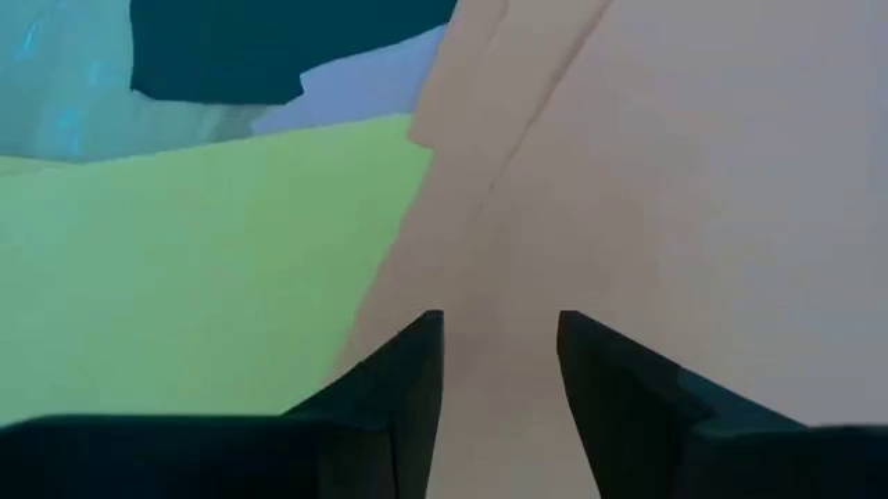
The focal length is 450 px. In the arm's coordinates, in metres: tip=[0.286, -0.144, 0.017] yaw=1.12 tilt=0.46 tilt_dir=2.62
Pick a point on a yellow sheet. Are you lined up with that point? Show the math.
Yellow sheet: at (194, 264)
Going straight down, the gripper lands at: (480, 327)
Gap right in the picture ≈ -0.083 m
Gap up in the picture ≈ 0.019 m
Picture right, in the arm's axes = (cos(yaw), sin(yaw)) = (cos(1.12), sin(1.12)) = (0.436, 0.900)
Picture up, in the arm's axes = (-sin(yaw), cos(yaw)) = (-0.900, 0.436)
Move = gap right × picture right + gap up × picture up = -0.083 × (0.436, 0.900) + 0.019 × (-0.900, 0.436) = (-0.053, -0.066) m
Target = tip + move = (0.286, -0.144) + (-0.053, -0.066) = (0.233, -0.210) m
Length of the move = √((-0.053)² + (-0.066)²) = 0.085 m
Lined up (within 0.02 m)? 0.085 ≥ 0.02, so no
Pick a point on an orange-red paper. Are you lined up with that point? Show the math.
Orange-red paper: at (652, 165)
Going straight down, the gripper lands at: (480, 327)
Gap right in the picture ≈ 0.051 m
Gap up in the picture ≈ 0.047 m
Picture right, in the arm's axes = (cos(yaw), sin(yaw)) = (cos(1.12), sin(1.12)) = (0.436, 0.900)
Picture up, in the arm's axes = (-sin(yaw), cos(yaw)) = (-0.900, 0.436)
Move = gap right × picture right + gap up × picture up = 0.051 × (0.436, 0.900) + 0.047 × (-0.900, 0.436) = (-0.020, 0.066) m
Target = tip + move = (0.286, -0.144) + (-0.020, 0.066) = (0.266, -0.078) m
Length of the move = √((-0.020)² + 0.066²) = 0.069 m
Lined up (within 0.02 m)? 0.069 ≥ 0.02, so no
